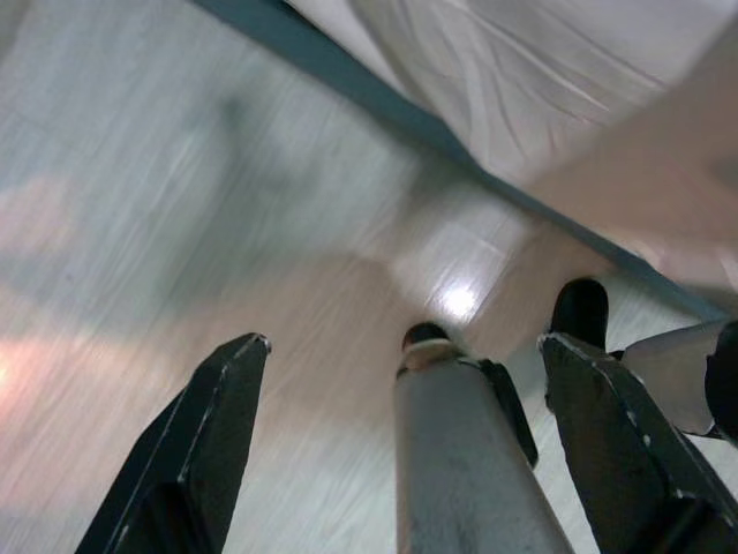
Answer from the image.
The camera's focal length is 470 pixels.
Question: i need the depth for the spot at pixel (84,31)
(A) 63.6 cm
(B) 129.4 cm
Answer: A

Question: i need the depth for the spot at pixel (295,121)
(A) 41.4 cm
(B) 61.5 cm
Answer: B

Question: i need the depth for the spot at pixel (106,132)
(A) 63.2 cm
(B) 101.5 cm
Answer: A

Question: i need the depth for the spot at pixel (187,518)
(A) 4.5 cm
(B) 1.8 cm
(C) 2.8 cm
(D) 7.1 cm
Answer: D

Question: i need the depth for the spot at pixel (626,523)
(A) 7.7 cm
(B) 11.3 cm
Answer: A

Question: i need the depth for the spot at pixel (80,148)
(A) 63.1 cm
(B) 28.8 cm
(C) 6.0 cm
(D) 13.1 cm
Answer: A

